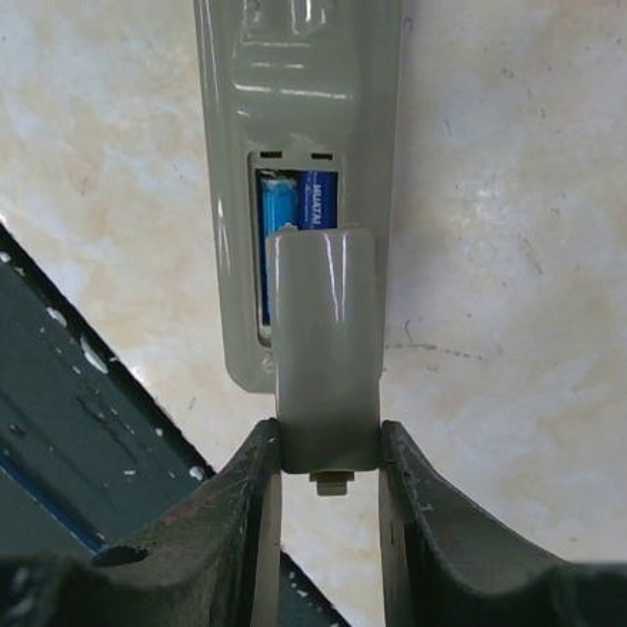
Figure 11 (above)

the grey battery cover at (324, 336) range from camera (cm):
13.8
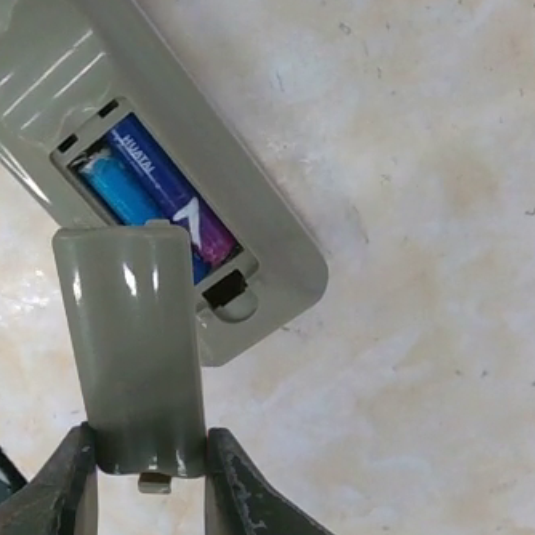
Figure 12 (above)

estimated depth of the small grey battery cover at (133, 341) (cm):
12.6
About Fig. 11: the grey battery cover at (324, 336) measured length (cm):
5.8
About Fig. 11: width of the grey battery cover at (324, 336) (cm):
2.4
